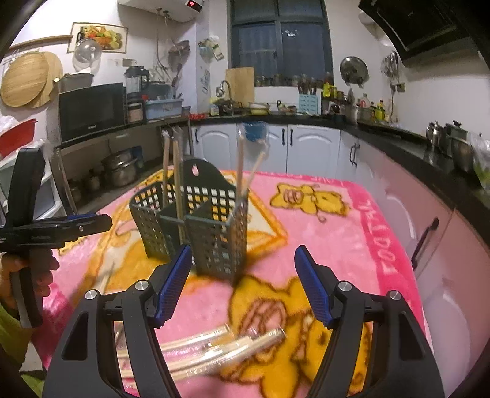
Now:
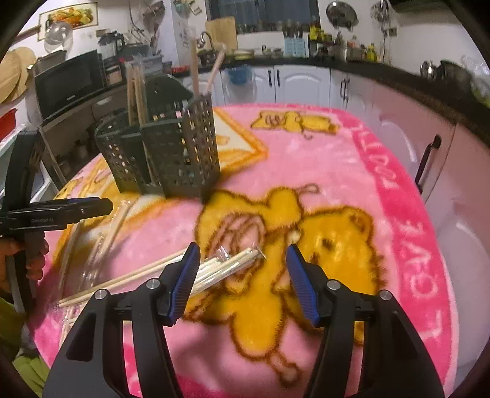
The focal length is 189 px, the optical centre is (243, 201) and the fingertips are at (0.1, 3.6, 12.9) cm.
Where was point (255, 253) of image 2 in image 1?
[279, 334]
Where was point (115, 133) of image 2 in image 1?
[153, 210]
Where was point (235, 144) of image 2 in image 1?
[258, 224]
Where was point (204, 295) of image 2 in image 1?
[239, 363]
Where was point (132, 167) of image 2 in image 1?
[166, 243]
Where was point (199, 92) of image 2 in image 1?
[242, 191]
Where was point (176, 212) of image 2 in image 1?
[209, 291]
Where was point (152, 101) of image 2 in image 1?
[189, 181]
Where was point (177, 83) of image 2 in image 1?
[217, 170]
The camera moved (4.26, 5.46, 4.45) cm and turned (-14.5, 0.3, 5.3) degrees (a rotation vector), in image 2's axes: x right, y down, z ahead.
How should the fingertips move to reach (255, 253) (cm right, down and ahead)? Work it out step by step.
Match in image 1: (279, 334)
Lens distortion: too large to triangulate
Depth by eye ≈ 16.8 cm
Right of the camera ≈ 1.2 cm
Down from the camera ≈ 4.8 cm
From the fingertips = (right, down, depth) - fingertips = (1.2, 4.8, 16.8) - (0.1, 3.6, 12.9) = (1.1, 1.2, 3.9) cm
If I closed now, would that point be between the fingertips? no
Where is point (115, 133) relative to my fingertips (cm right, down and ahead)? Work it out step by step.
Match in image 1: (153, 210)
Lens distortion: too large to triangulate
Depth by eye ≈ 19.6 cm
Right of the camera ≈ -17.0 cm
Down from the camera ≈ -9.0 cm
From the fingertips = (right, down, depth) - fingertips = (-17.0, -9.0, 19.6) - (0.1, 3.6, 12.9) = (-17.1, -12.6, 6.7) cm
If I closed now, would that point be between the fingertips? no
